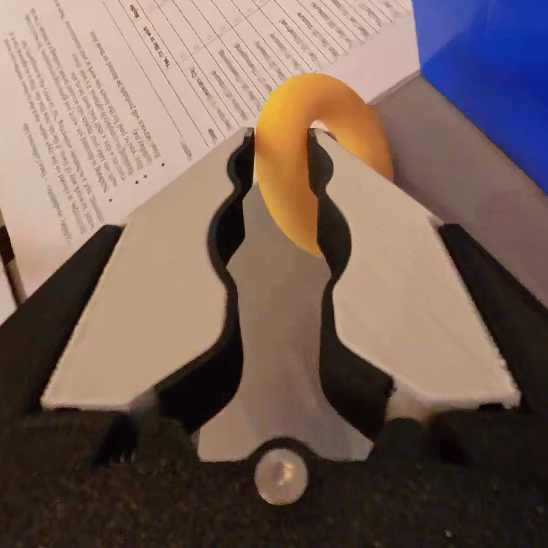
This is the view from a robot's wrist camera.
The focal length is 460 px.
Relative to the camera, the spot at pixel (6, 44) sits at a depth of 26.2 cm.
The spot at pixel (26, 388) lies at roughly 7.0 cm from the camera.
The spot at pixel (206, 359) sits 7.3 cm from the camera.
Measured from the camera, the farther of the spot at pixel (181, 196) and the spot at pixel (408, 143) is the spot at pixel (408, 143).
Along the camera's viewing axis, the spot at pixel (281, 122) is 13.9 cm out.
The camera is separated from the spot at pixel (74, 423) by 6.7 cm.
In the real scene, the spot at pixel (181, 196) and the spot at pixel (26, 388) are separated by 4.8 cm, point to point.
